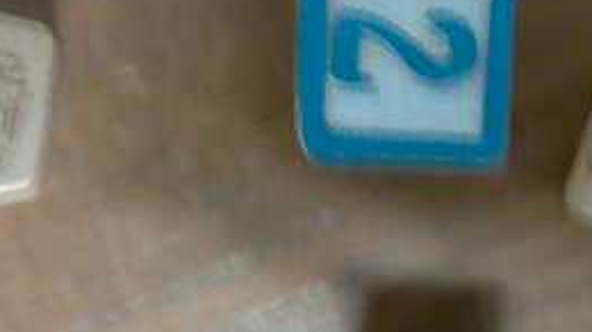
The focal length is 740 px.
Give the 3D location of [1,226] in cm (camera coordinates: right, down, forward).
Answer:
(-5.5, 1.2, 14.8)

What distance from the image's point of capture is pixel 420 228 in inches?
5.37

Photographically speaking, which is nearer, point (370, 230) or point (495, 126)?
point (495, 126)

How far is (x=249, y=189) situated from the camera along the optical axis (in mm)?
141

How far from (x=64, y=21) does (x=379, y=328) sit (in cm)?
8.0

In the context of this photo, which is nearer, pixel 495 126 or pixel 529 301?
pixel 495 126

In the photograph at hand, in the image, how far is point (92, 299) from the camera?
0.146 meters

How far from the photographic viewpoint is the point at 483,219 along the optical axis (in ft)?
0.441

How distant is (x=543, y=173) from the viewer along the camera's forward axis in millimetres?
133

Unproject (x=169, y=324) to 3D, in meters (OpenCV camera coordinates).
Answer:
(-0.024, 0.031, 0.144)

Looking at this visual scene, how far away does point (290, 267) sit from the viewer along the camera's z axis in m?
0.140

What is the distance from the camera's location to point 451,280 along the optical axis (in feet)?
0.446

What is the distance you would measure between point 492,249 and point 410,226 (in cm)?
1.6

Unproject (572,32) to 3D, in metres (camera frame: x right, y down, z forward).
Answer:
(0.050, -0.024, 0.131)

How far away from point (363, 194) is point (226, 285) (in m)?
0.031

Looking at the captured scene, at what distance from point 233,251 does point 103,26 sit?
47 mm

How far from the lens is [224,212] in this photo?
14.2 centimetres

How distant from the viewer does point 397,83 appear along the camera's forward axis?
0.106 meters

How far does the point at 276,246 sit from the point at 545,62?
0.197 feet

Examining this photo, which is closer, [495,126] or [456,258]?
[495,126]

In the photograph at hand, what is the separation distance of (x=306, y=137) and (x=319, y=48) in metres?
0.013
